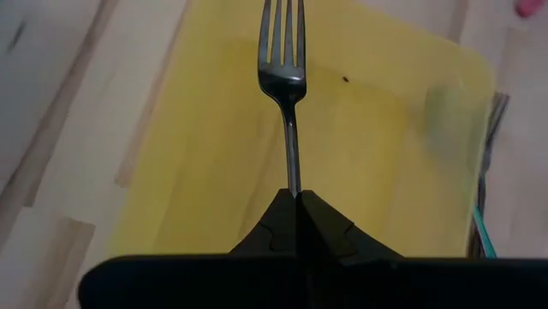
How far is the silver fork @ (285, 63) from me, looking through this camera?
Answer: 12.2 cm or so.
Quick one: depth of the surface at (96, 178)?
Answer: Approximately 18.7 cm.
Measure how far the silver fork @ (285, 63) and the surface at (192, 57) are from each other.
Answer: About 11.2 cm.
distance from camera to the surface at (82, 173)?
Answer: About 18.5 cm from the camera.
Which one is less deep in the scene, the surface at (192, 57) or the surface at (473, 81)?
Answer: That's the surface at (192, 57).
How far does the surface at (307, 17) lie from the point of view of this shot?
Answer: The depth is 22.6 cm.
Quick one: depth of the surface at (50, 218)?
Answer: I'd say 17.9 cm.
